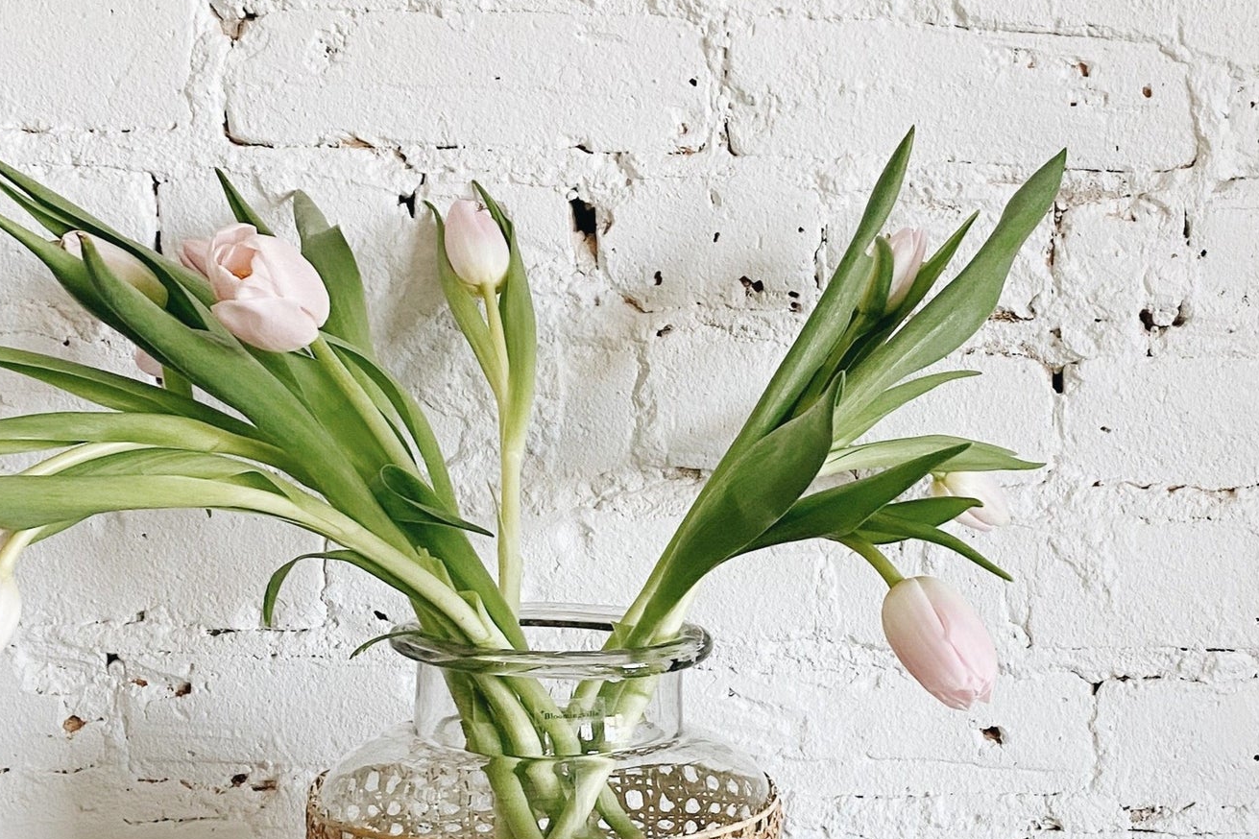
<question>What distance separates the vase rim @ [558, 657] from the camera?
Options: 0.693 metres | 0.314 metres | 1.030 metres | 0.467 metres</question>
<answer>1.030 metres</answer>
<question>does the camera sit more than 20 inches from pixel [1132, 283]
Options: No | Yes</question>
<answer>Yes</answer>
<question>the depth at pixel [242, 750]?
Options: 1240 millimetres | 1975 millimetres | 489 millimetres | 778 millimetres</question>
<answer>1240 millimetres</answer>
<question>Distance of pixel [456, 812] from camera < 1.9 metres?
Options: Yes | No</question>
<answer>Yes</answer>
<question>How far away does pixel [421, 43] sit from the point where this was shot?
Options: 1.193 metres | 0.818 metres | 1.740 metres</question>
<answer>1.193 metres</answer>
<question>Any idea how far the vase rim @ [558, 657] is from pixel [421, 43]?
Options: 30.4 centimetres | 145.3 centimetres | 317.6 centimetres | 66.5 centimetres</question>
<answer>30.4 centimetres</answer>
